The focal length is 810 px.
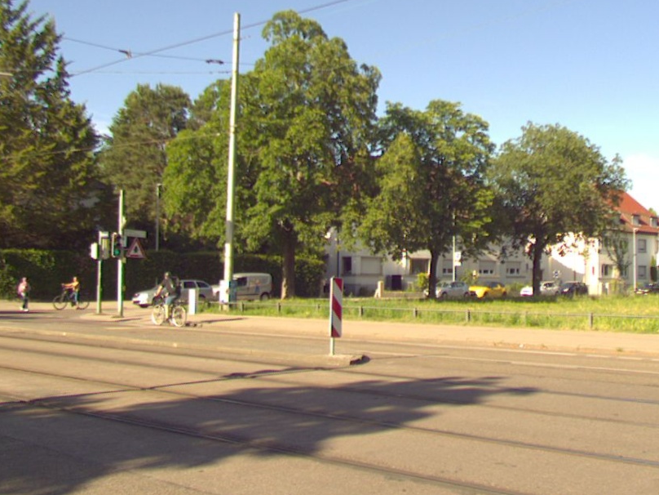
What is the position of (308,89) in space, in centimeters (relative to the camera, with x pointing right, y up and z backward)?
(-104, 781, -4157)

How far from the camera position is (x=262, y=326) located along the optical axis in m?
26.8

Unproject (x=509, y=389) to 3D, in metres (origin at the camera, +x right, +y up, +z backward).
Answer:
(2.33, -1.77, -10.39)

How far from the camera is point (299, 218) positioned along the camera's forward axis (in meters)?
35.1

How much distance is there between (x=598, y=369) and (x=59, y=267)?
39.4 meters

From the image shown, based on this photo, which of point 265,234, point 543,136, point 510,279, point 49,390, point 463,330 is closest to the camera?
point 49,390

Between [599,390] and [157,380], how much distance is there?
19.7 feet

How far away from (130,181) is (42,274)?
29.4m

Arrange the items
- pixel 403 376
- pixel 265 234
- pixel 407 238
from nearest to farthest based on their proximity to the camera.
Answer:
1. pixel 403 376
2. pixel 265 234
3. pixel 407 238

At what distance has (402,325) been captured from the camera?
25530mm

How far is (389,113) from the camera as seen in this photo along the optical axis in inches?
1729

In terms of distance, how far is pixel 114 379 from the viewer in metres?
11.5

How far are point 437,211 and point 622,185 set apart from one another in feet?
47.8

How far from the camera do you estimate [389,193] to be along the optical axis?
35.5m

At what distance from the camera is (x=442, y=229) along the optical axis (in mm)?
41978

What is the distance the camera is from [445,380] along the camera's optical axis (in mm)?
11195

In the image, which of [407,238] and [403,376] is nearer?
[403,376]

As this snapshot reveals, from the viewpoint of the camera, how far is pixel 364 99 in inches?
1439

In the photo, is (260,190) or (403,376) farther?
(260,190)

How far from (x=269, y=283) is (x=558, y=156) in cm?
1951

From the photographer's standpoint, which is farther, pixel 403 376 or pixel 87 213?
pixel 87 213

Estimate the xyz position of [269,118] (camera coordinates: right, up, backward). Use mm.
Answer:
(-2485, 5239, -34244)

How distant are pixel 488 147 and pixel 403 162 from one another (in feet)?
37.4
